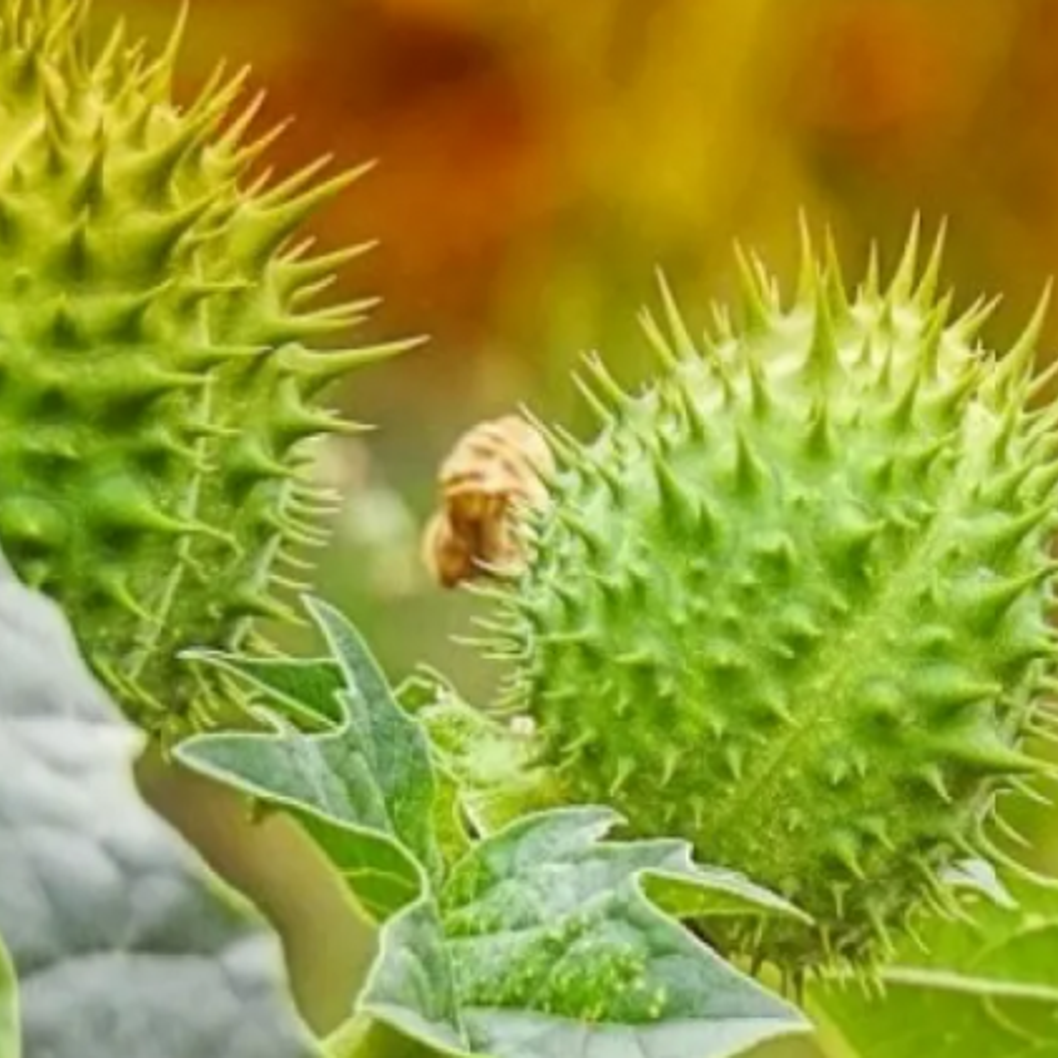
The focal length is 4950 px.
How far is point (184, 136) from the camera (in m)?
0.333
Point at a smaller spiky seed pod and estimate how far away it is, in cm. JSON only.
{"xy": [815, 594], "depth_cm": 34.4}
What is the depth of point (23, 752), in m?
0.279
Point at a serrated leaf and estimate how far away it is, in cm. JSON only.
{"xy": [343, 775], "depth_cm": 31.4}
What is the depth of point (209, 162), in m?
0.336
